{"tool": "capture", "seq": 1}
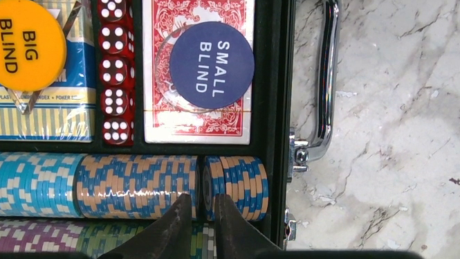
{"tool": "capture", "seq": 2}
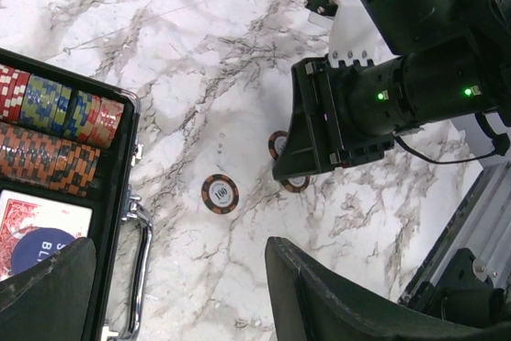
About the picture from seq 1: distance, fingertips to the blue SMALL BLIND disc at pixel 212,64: 8 cm.
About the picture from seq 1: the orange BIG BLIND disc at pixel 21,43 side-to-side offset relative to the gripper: 10 cm left.
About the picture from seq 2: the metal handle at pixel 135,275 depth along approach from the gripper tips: 8 cm.
